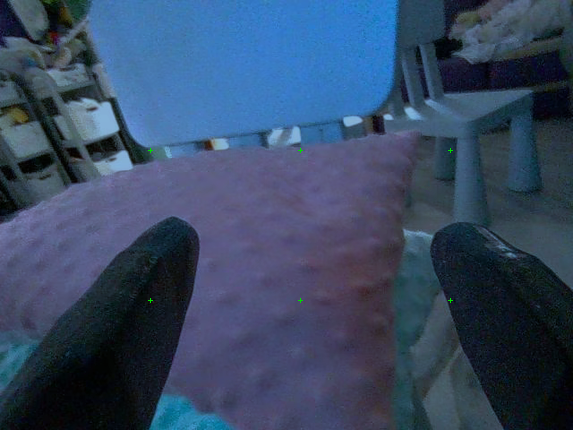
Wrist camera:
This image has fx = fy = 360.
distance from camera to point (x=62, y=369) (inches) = 2
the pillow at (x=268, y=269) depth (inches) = 7
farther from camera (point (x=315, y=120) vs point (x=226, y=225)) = point (x=315, y=120)
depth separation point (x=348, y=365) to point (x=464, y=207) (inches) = 30
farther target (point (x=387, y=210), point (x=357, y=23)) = point (x=357, y=23)
